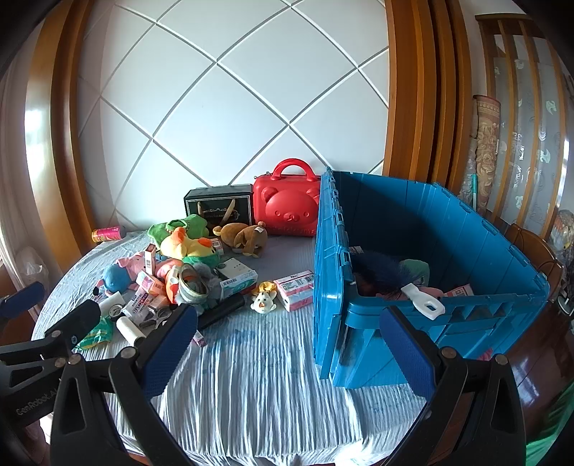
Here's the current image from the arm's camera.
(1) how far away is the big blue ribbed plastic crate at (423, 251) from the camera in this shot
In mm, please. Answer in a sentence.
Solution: Along the camera's viewing axis, the big blue ribbed plastic crate at (423, 251) is 643 mm out.
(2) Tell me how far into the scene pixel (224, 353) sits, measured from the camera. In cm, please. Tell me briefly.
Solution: Pixel (224, 353) appears at a camera distance of 43.2 cm.
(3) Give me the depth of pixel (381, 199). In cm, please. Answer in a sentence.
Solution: Seen from the camera, pixel (381, 199) lies at a depth of 67.3 cm.
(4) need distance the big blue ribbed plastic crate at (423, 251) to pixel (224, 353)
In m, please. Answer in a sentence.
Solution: Measured point to point, the big blue ribbed plastic crate at (423, 251) and pixel (224, 353) are 0.675 m apart.
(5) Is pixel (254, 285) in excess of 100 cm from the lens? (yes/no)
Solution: no
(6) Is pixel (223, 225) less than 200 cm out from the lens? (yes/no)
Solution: yes
